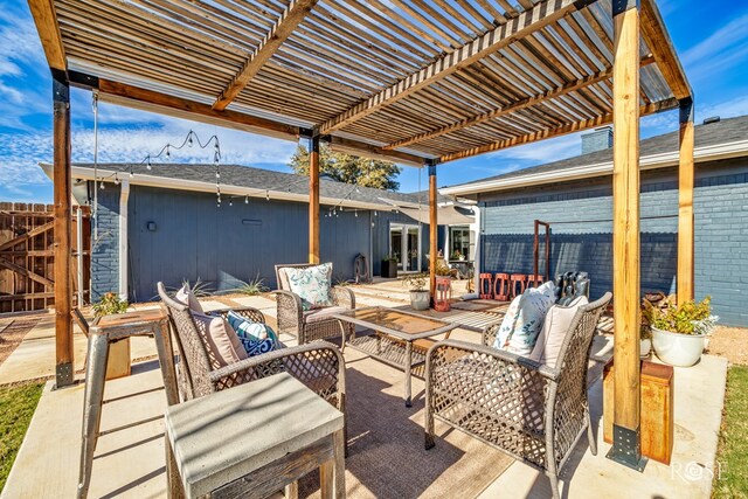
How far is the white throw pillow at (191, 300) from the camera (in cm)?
240.6
